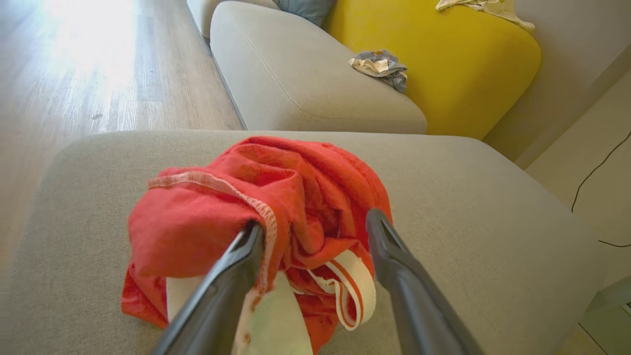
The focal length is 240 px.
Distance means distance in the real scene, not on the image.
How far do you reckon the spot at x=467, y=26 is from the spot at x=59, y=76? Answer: 1546 mm
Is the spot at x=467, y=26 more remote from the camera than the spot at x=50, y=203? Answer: yes
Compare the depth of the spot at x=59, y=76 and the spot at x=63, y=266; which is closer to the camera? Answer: the spot at x=63, y=266
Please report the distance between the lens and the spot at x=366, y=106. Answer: 680 mm
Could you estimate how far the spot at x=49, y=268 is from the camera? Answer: 209 mm
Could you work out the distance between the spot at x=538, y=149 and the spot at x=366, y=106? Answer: 752 mm
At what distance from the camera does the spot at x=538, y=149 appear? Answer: 906 mm
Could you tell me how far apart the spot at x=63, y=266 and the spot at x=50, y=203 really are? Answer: 97 mm
